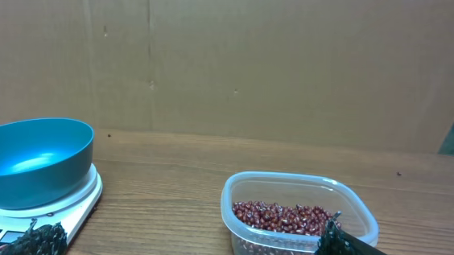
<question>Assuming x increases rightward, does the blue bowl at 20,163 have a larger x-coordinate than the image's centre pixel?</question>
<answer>No</answer>
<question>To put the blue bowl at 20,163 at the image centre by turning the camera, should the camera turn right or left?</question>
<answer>Left</answer>
